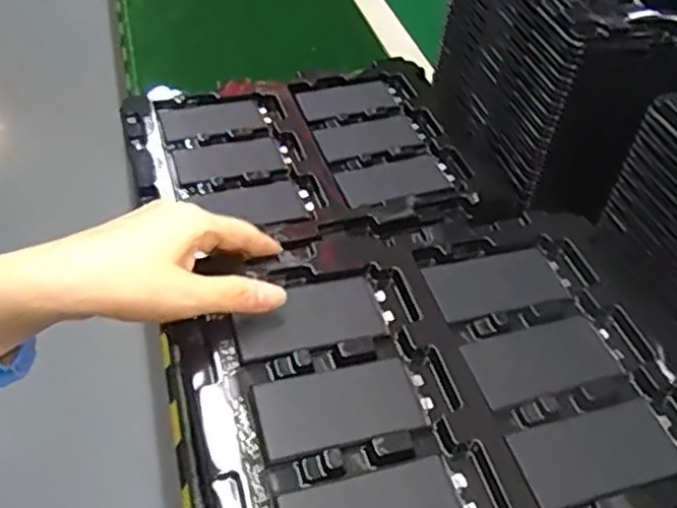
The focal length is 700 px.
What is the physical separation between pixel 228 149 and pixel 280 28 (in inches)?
18.28

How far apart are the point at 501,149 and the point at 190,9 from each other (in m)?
0.543

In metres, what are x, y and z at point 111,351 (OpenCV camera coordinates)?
(-0.263, 0.112, 0.807)

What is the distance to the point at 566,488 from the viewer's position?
33.8 cm

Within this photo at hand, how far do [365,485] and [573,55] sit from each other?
1.119ft

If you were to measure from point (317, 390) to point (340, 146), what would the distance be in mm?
260

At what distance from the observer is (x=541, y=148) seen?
0.559 metres

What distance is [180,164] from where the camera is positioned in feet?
1.802

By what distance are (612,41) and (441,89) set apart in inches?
10.16

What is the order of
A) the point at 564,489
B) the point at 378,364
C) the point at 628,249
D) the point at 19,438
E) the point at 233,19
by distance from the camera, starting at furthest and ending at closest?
the point at 233,19 > the point at 19,438 > the point at 628,249 > the point at 378,364 > the point at 564,489

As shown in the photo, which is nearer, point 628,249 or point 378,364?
point 378,364

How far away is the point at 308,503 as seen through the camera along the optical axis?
32.7cm

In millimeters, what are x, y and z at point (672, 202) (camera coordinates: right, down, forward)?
(207, -32, 434)

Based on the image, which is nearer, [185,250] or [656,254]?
[185,250]

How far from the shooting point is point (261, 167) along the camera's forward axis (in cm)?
55.1

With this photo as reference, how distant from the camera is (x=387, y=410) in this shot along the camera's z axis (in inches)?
14.22

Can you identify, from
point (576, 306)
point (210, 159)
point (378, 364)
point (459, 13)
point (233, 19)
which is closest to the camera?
point (378, 364)

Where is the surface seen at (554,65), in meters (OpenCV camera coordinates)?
(0.160, -0.140, 0.518)

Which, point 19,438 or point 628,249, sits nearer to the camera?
point 628,249

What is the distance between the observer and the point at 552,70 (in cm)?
52.2

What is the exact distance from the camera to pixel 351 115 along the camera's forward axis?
603mm

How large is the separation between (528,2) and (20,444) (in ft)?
2.280

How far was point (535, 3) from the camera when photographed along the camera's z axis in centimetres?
53.3
